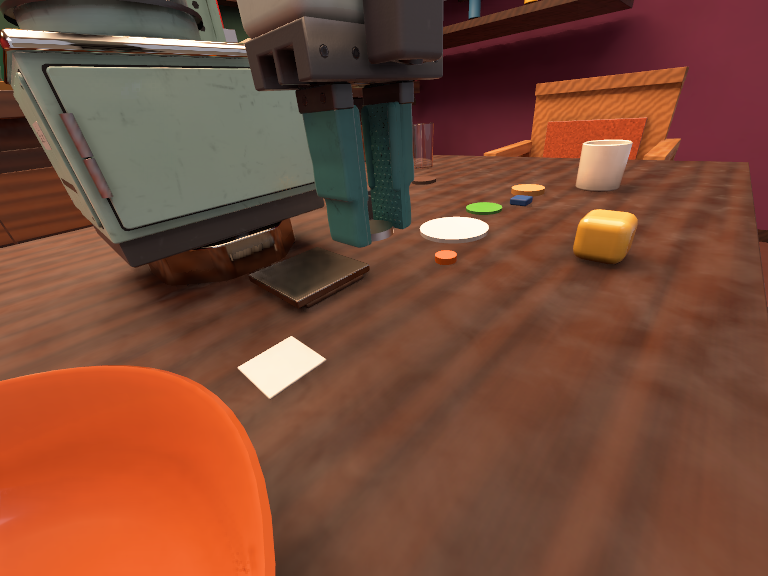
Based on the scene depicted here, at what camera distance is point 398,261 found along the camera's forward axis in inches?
15.80

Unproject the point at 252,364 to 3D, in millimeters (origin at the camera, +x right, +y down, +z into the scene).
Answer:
(-103, 60, 252)

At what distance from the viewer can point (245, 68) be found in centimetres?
33.8

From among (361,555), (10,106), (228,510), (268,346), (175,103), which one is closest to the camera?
(228,510)

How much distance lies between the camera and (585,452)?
17.0cm

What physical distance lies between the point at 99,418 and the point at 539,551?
0.657 feet

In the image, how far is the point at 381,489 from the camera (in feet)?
0.534

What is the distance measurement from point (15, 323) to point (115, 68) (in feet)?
0.962

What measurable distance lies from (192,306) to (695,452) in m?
0.415

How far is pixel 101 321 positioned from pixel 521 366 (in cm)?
40.7

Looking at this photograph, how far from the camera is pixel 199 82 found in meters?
0.309

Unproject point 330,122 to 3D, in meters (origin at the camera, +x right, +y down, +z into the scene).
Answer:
(-0.026, -0.082, 0.158)

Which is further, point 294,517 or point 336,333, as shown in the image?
point 336,333

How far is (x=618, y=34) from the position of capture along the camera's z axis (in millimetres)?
2105

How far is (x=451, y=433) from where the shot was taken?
18.7cm

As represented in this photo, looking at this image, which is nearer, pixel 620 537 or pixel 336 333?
pixel 620 537

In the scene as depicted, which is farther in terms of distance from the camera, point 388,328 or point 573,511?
point 388,328

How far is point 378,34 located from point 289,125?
0.287 meters

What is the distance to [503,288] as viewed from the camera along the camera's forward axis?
32.3 centimetres

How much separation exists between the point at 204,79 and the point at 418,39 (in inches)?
10.83

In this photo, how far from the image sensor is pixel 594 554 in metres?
0.133

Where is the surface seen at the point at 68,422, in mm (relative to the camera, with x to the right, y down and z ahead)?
(-141, 60, 143)

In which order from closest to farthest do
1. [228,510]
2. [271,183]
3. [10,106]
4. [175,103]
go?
[228,510]
[175,103]
[271,183]
[10,106]
